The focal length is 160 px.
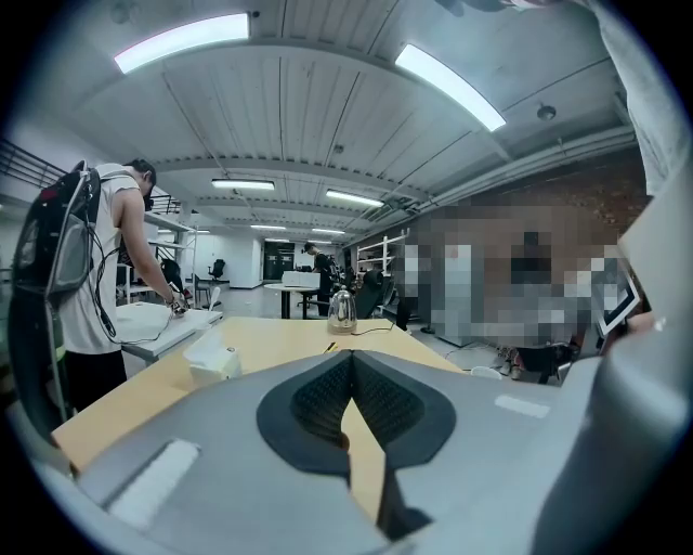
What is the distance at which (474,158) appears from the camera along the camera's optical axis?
6.195ft

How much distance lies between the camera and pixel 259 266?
490.4cm

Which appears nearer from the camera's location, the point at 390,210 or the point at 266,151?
the point at 266,151

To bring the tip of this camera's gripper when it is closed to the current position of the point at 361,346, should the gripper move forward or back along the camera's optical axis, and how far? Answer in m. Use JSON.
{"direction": "forward", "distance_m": 0.546}

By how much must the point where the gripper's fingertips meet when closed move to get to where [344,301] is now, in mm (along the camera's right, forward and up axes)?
(-30, 697, -88)

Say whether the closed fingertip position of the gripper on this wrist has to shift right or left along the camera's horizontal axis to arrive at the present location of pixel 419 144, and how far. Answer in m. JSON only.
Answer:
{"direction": "right", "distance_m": 0.996}

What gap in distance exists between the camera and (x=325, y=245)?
16.180 feet

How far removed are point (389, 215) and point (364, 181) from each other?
5.150 ft

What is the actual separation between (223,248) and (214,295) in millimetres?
5649

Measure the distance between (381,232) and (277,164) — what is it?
332.3 centimetres

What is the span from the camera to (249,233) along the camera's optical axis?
15.728 feet

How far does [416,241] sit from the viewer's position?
10.896 ft

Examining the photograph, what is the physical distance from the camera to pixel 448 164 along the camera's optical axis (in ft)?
7.134

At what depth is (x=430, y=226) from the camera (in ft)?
11.097

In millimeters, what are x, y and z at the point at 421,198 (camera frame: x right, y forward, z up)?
(1535, 3136, 1582)

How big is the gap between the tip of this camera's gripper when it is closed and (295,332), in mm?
744

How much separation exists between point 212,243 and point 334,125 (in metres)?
5.286

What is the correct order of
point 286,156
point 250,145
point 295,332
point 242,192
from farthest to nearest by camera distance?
point 242,192, point 286,156, point 250,145, point 295,332

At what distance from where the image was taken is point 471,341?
7.172 feet

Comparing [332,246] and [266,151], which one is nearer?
[266,151]

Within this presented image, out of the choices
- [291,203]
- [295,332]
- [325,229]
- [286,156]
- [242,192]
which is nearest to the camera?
[295,332]

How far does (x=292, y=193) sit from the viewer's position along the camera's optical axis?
3496 millimetres

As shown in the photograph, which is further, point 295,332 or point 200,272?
point 200,272

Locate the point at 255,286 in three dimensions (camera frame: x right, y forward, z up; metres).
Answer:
(-3.052, 4.875, -0.429)

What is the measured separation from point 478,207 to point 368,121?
233.6 centimetres

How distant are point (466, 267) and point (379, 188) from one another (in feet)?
6.724

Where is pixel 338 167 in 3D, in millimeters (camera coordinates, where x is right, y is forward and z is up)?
(-190, 2577, 1859)
